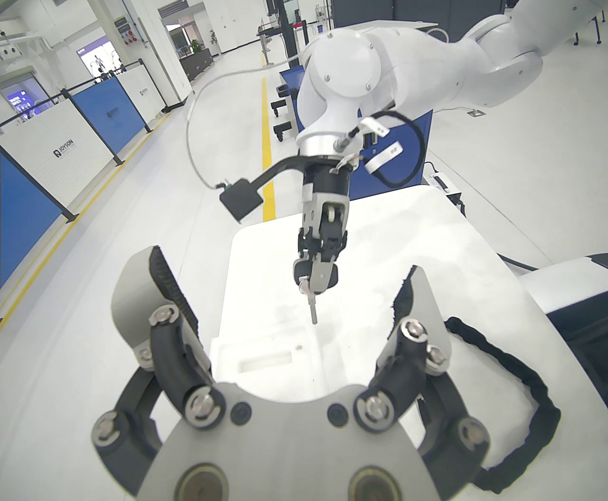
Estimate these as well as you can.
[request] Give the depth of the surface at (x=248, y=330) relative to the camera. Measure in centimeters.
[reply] The depth of the surface at (x=248, y=330) is 47.7 cm.
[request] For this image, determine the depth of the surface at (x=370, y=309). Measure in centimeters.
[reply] The surface at (x=370, y=309) is at a depth of 44.1 cm.
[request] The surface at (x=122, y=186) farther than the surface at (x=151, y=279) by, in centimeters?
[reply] The extra depth of the surface at (x=122, y=186) over the surface at (x=151, y=279) is 284.5 cm.
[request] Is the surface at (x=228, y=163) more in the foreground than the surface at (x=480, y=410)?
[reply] Nope
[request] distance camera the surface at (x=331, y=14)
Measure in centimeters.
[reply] In this image, the depth of the surface at (x=331, y=14) is roughly 295.1 cm.
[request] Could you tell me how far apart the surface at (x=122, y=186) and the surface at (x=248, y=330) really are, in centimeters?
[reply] A string stretched from the surface at (x=122, y=186) to the surface at (x=248, y=330) would measure 342.0 cm.
